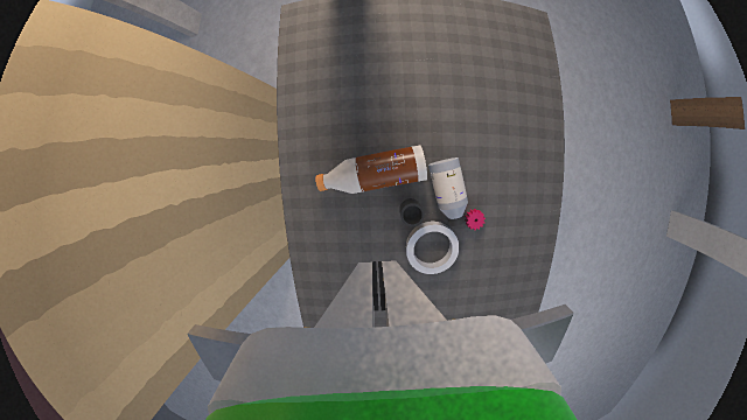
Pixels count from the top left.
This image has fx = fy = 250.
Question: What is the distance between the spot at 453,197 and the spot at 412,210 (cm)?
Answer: 9 centimeters.

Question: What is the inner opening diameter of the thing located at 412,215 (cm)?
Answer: 3 centimeters.

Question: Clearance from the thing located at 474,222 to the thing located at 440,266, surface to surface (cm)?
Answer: 3 centimeters.

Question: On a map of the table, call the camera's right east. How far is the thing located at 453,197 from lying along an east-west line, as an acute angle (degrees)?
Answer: 74 degrees.

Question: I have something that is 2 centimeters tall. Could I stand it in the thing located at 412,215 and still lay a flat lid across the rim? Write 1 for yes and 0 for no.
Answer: 1

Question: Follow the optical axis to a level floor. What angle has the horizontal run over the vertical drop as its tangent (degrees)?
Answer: 14 degrees.

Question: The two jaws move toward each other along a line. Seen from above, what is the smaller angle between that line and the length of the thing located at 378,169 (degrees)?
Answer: 8 degrees.

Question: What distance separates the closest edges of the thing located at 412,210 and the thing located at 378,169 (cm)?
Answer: 3 centimeters.

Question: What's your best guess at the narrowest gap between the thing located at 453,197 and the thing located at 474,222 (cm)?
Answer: 1 centimeter.

